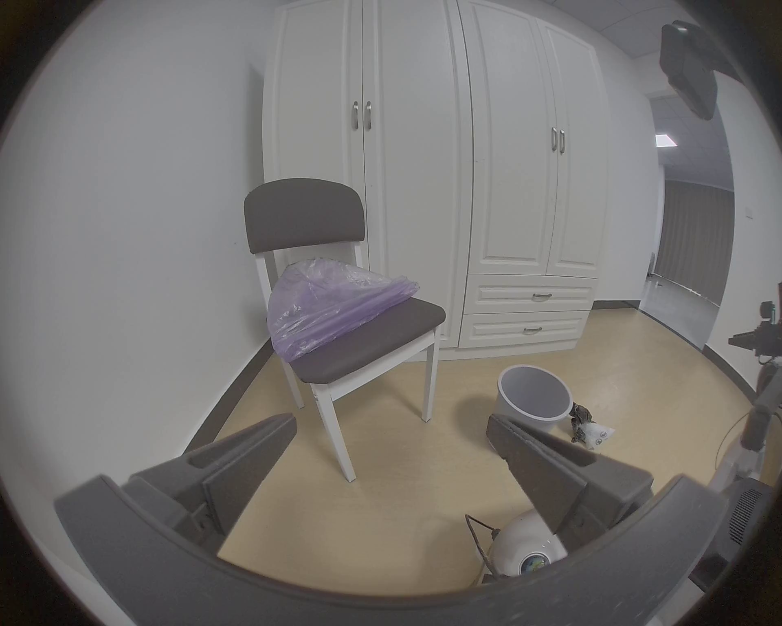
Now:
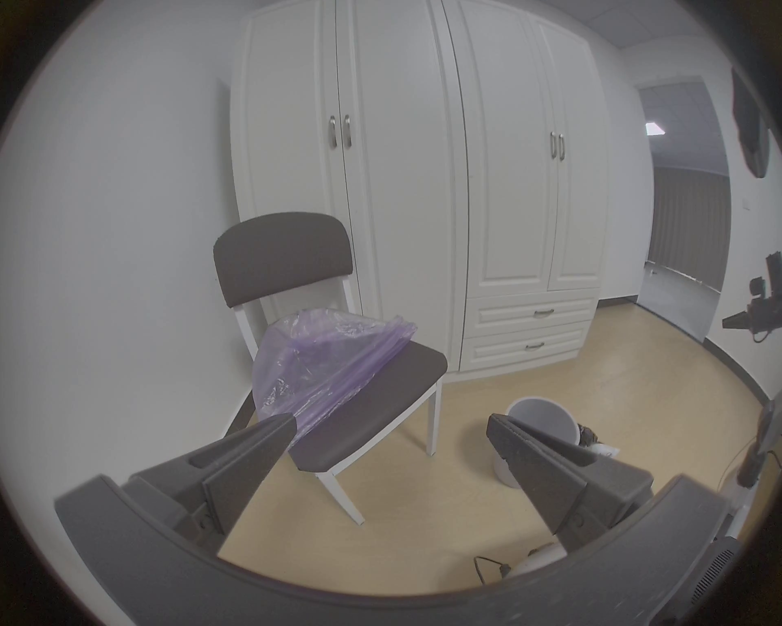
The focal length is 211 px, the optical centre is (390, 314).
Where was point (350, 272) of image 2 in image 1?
[362, 238]
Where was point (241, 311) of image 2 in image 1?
[261, 259]
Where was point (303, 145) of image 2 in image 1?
[328, 125]
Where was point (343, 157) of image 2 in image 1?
[363, 137]
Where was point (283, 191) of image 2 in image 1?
[307, 164]
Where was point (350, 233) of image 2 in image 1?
[364, 204]
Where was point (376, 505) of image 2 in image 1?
[368, 463]
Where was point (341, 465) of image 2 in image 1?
[342, 386]
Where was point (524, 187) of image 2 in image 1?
[525, 175]
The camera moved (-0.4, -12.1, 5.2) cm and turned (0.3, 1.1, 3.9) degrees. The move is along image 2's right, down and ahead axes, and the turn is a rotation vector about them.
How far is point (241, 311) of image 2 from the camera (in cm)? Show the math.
Match in image 1: (261, 259)
Lens distortion: too large to triangulate
Depth by eye ≈ 47.4 cm
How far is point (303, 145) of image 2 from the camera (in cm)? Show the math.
Match in image 1: (328, 125)
Lens distortion: too large to triangulate
Depth by eye ≈ 52.6 cm
